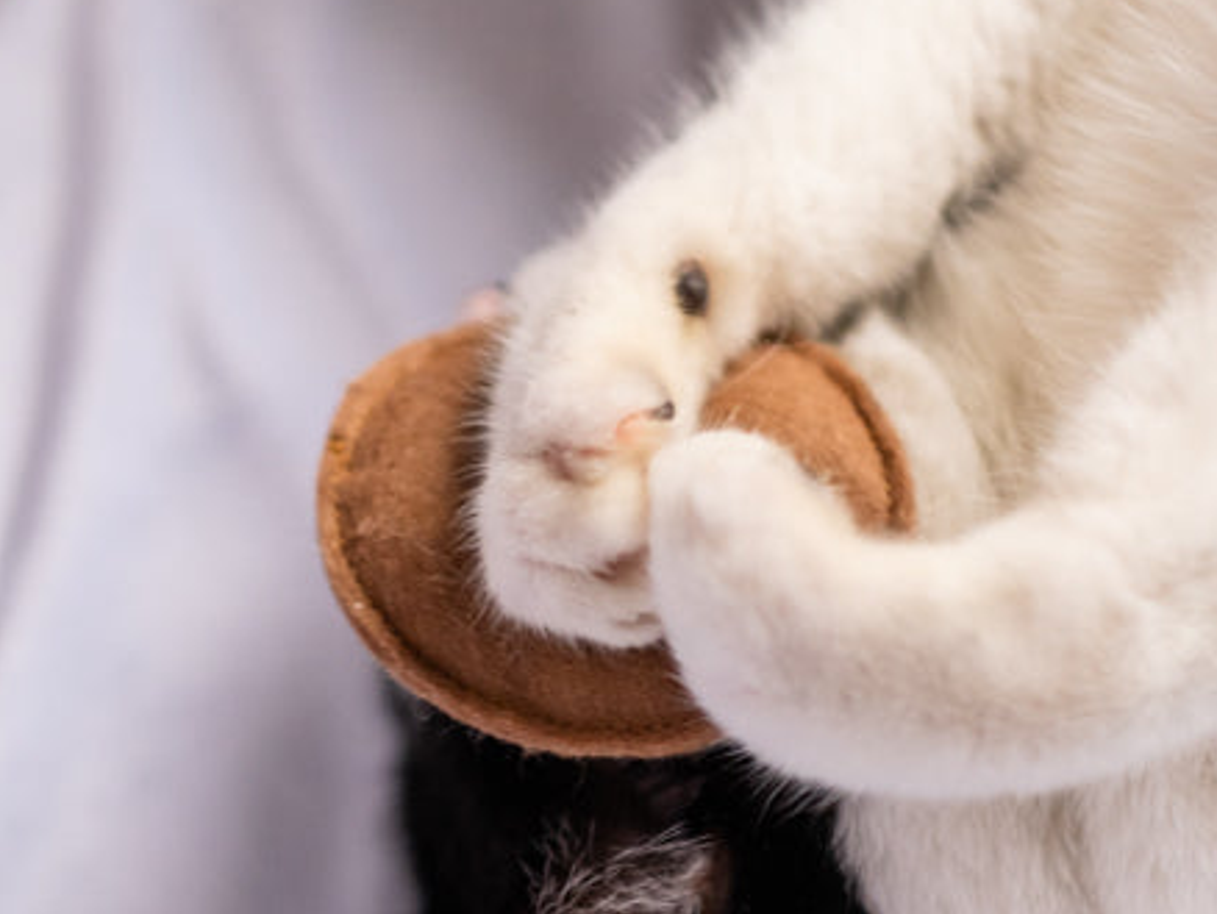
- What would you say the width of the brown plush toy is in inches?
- 3.0 in
